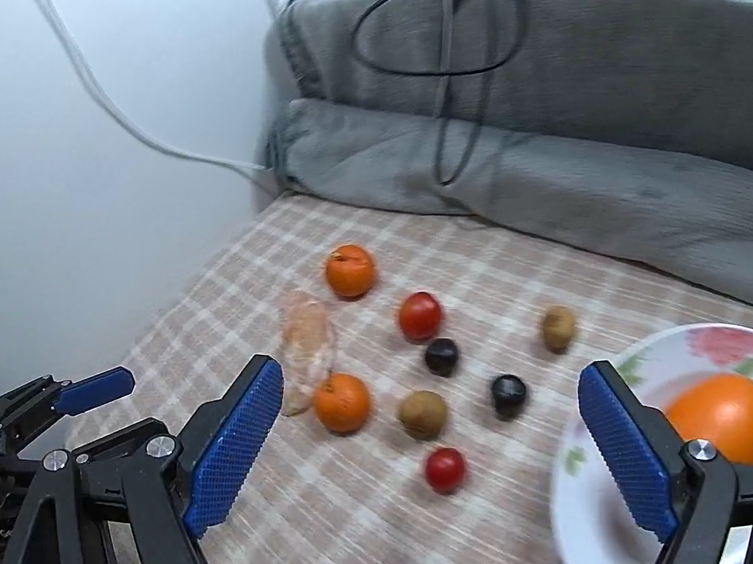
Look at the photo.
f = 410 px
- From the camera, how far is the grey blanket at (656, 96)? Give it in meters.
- 0.244 meters.
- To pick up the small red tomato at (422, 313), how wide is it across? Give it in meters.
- 0.029 meters.
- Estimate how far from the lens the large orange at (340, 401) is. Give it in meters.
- 0.230 meters.
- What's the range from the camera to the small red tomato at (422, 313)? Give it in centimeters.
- 27.2 centimeters.
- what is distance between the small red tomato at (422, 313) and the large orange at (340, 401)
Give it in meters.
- 0.080 meters.
